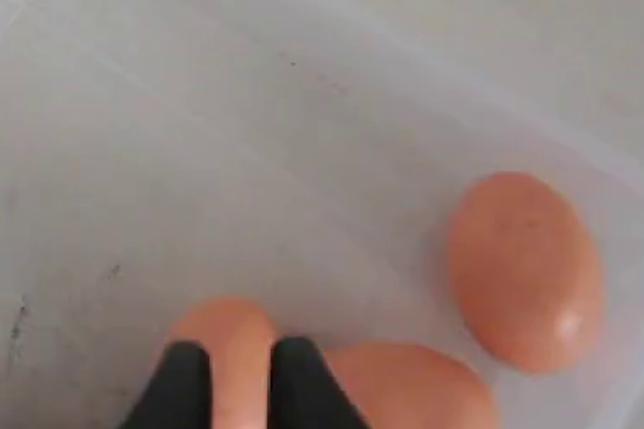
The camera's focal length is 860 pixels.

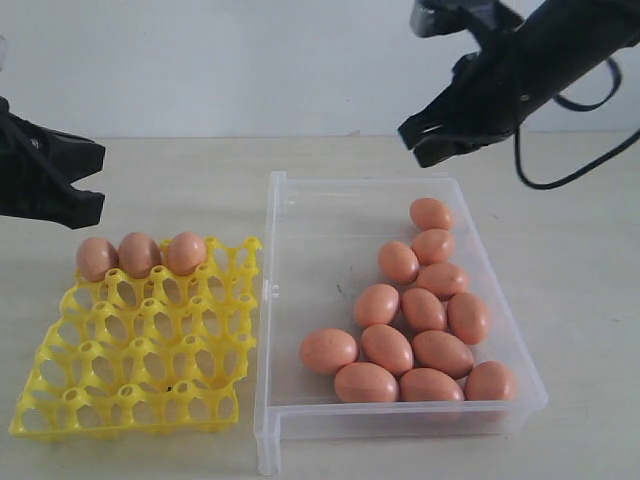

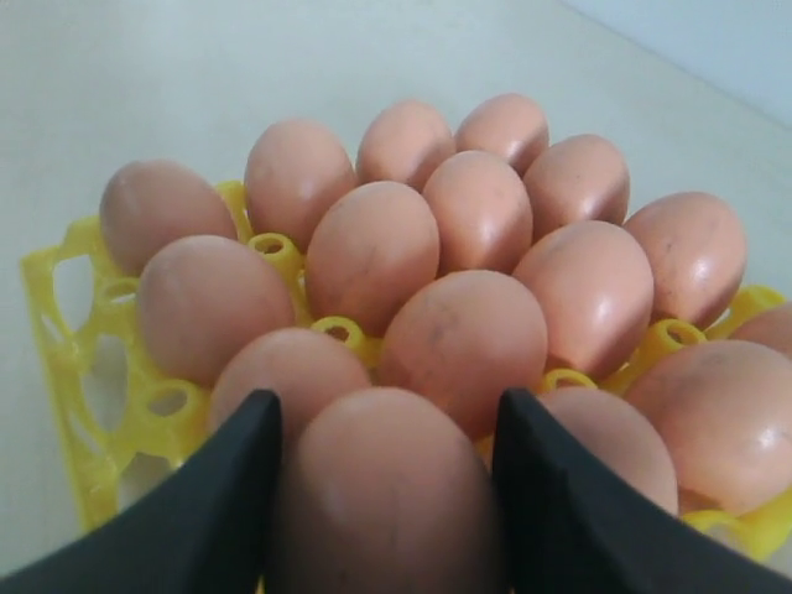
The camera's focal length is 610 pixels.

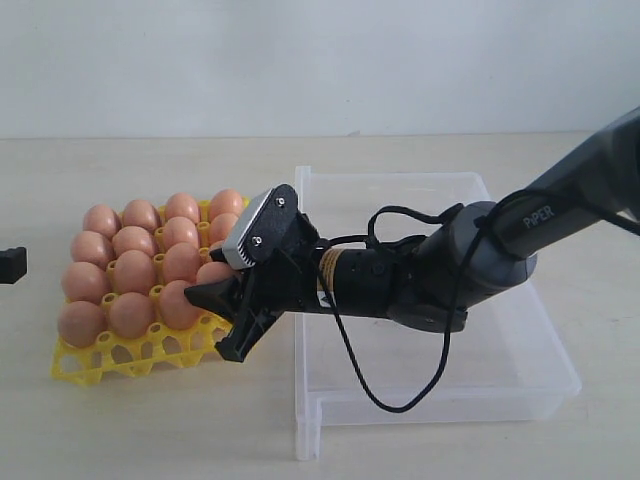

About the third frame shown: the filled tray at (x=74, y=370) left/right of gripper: left
